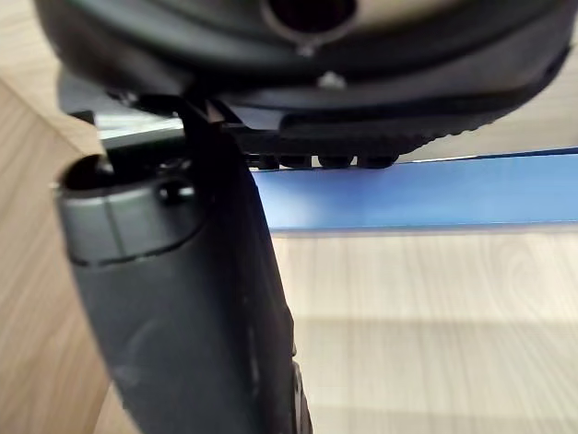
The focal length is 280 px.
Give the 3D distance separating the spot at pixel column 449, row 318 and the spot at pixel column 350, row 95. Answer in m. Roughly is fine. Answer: They're about 0.25 m apart.
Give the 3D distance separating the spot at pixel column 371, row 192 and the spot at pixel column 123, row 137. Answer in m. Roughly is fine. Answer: They're about 0.11 m apart.
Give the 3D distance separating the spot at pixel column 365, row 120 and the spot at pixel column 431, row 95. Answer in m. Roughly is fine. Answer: They're about 0.01 m apart.
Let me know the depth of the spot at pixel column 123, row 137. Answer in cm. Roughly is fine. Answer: I'd say 5 cm.
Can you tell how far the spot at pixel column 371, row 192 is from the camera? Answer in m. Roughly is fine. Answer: About 0.14 m.
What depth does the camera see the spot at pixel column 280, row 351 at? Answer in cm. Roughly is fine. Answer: Estimated at 6 cm.
